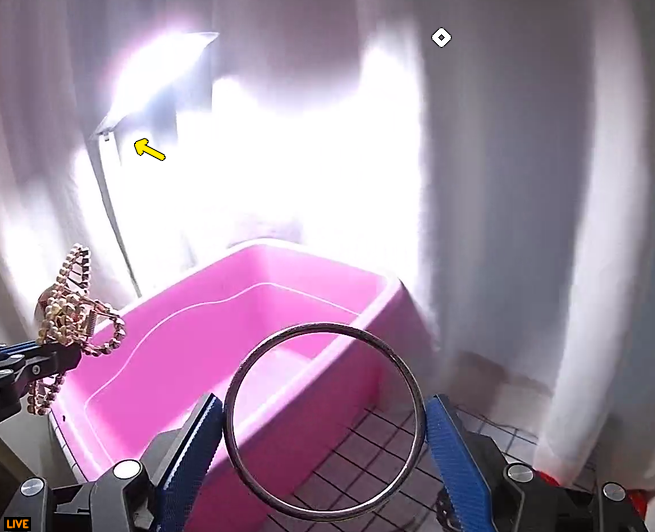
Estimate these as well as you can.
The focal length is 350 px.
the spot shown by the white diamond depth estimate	22.6 cm.
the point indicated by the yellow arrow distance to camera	51.2 cm.
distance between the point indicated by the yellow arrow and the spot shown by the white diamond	49.7 cm.
